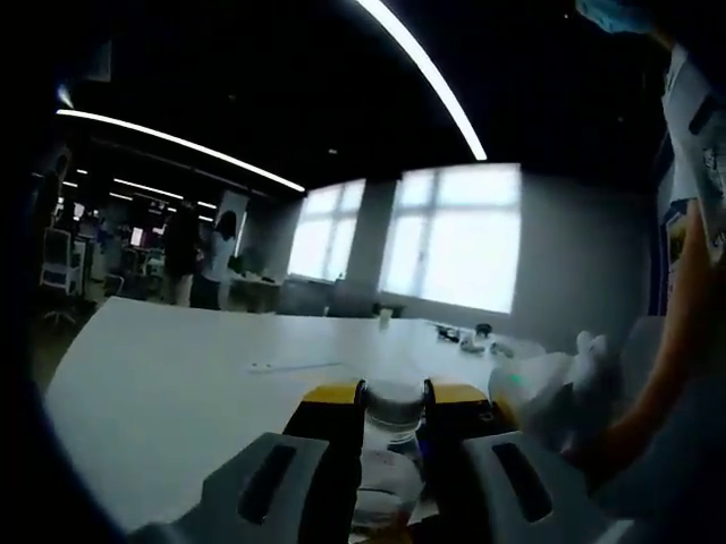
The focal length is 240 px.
what is the distance from camera to the point at x=488, y=153 minus the distance to the grey wall @ x=577, y=261
a: 0.70 meters
b: 0.33 meters
c: 1.49 meters
d: 3.19 meters
a
I'm trying to tell which is farther from the camera, the point at x=479, y=188 or the point at x=241, y=194.
a: the point at x=479, y=188
b: the point at x=241, y=194
b
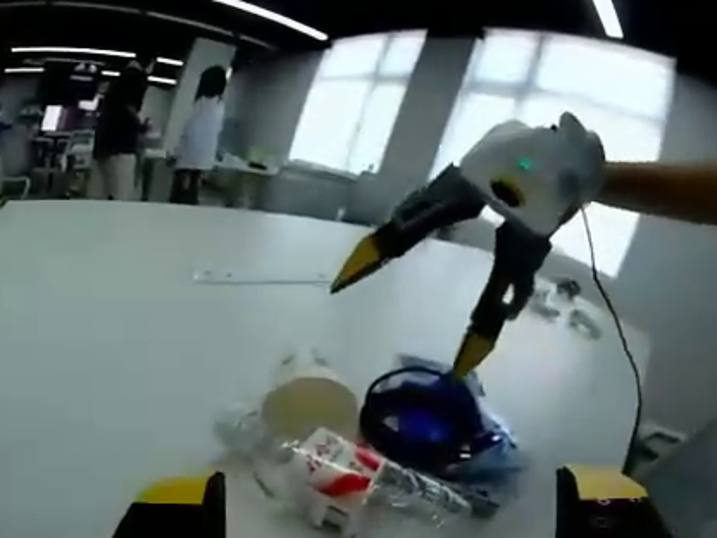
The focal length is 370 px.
what is the distance from camera to the point at x=628, y=112 minus the distance to the point at x=442, y=209
a: 2.83 meters
b: 0.91 meters
c: 1.60 meters
c
I'm trying to tell which is farther from the camera, the point at x=338, y=471 or the point at x=197, y=421.
a: the point at x=197, y=421
b: the point at x=338, y=471
a
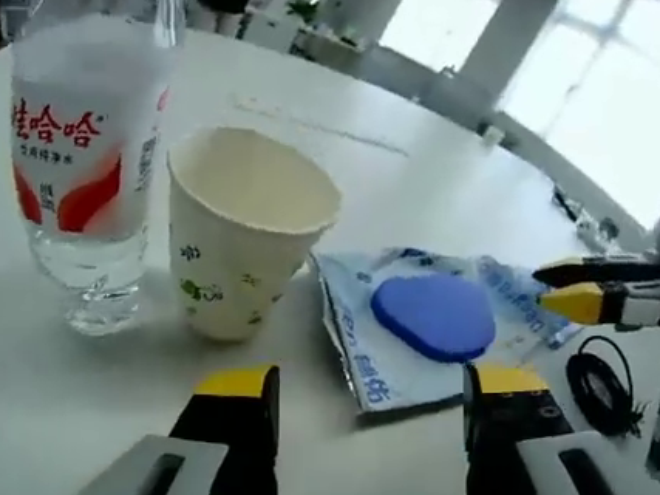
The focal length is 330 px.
what is the distance from camera to the point at x=347, y=112 minus the distance to the paper cup @ x=246, y=228
a: 0.95 meters
b: 0.48 meters
b
I'm trying to tell which is farther from the camera, the point at x=121, y=347 or the point at x=217, y=342.
a: the point at x=217, y=342
b: the point at x=121, y=347
a
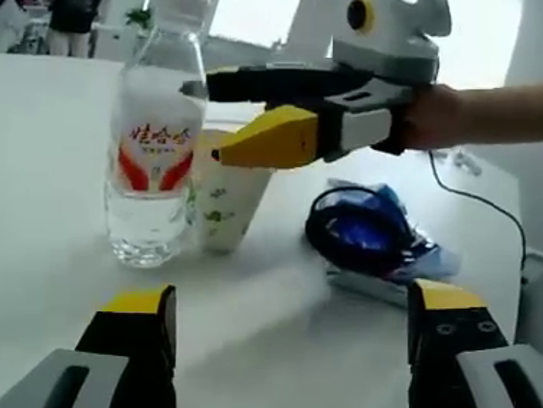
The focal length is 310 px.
what is the distance from camera to the point at x=529, y=154 minus the distance to the paper cup @ x=223, y=191
a: 0.15 meters
b: 1.45 meters
c: 0.68 meters
d: 0.32 meters
b
I'm trying to tell which is farther from the camera, the point at x=343, y=309 or the point at x=327, y=221.
a: the point at x=327, y=221
b: the point at x=343, y=309
a
